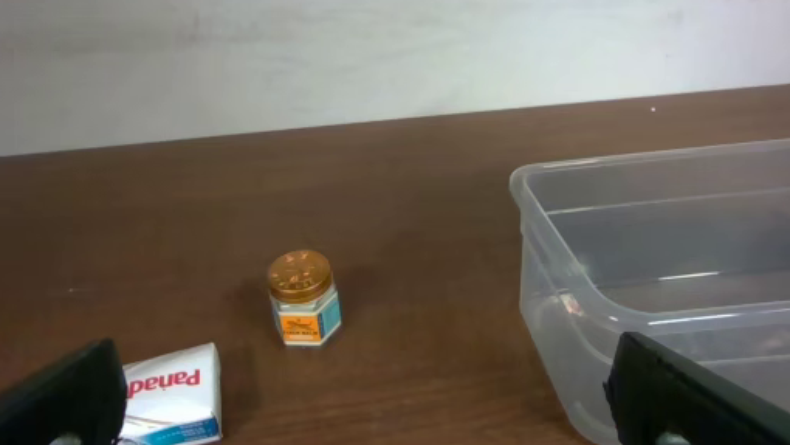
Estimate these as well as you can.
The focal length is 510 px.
> Are my fingertips within 0.2 meters of the container seen at (691, 244)? Return a boolean.
False
> Please report the left/right offset of the jar seen at (299, 273) from the gripper. Reply in plain English.
Close to 0.043 meters left.
> Compute the distance along the gripper's forward axis from the finger tips to the jar seen at (299, 273). Reply in plain English.
Approximately 0.174 meters.
